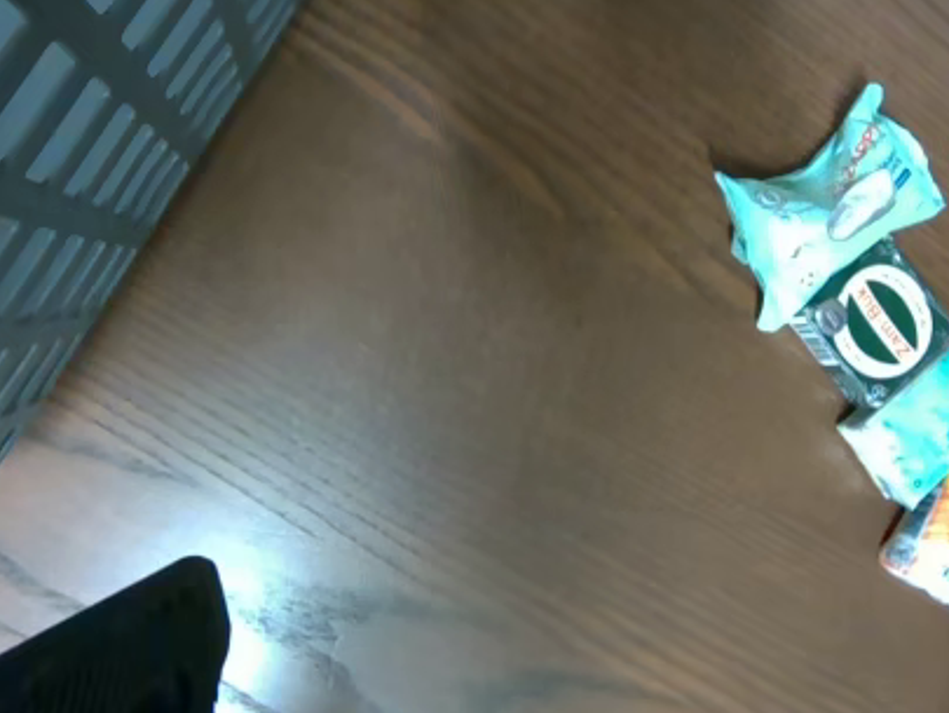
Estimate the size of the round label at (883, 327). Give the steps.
Physical span ≈ 5.6 cm
Endpoints: (883, 266), (883, 378)
Span in pixels = 378 − 266 = 112 px
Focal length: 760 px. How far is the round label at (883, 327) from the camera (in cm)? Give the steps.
Distance from the camera = focal length × physical span / span in pixels = 760 × 5.6 / 112 = 38.0 cm
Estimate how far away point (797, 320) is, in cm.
37.6
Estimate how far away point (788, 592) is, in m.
0.39
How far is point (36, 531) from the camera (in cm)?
31.0
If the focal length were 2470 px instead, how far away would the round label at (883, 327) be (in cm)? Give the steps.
Distance from the camera = focal length × physical span / span in pixels = 2470 × 5.6 / 112 = 123.5 cm
